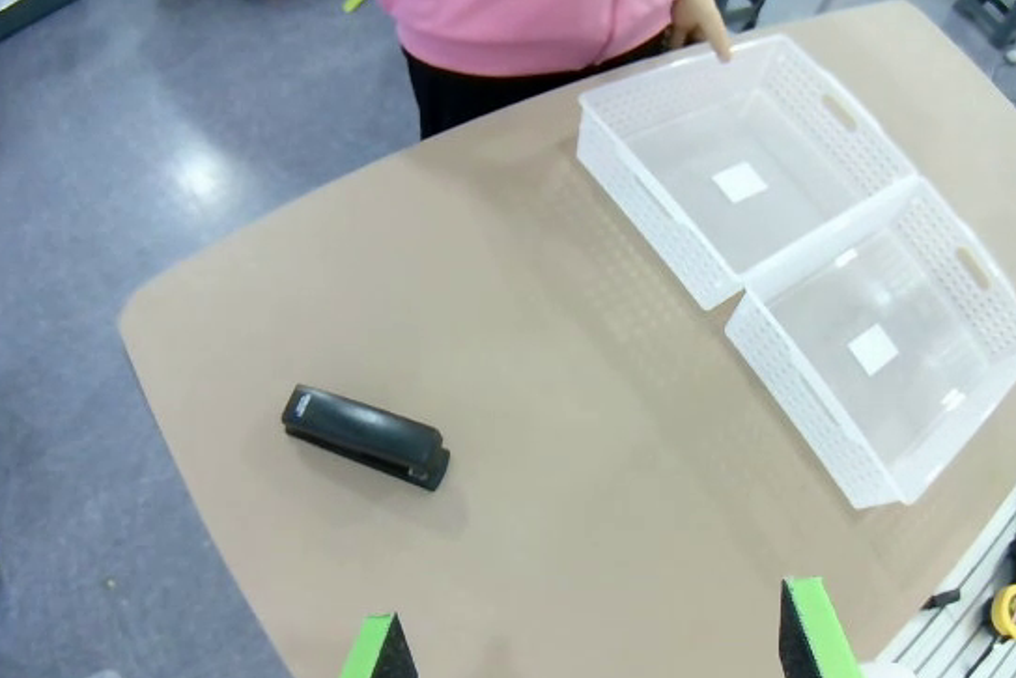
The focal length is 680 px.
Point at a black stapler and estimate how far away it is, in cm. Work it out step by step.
Location: (400, 447)
Edges: (288, 403), (447, 465)
Apparent size = sqrt((447 - 288)^2 + (465 - 403)^2) = 171 px
Physical size: about 11.9 cm
Depth = focal length * physical size / apparent size = 680 * 11.9 / 171 = 47.3 cm
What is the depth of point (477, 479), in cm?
49.1
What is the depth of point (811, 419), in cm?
51.5
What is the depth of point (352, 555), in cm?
45.8
